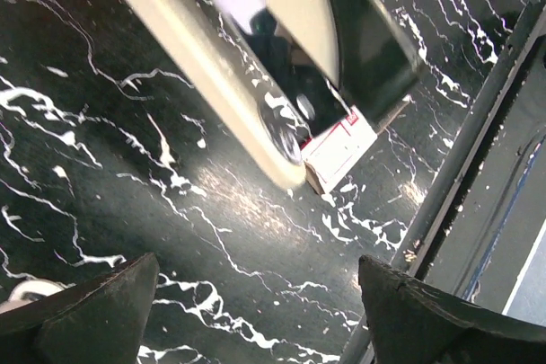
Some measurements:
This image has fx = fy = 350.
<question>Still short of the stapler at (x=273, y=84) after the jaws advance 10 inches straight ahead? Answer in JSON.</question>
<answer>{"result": false}</answer>
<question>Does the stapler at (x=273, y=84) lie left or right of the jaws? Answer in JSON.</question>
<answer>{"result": "right"}</answer>
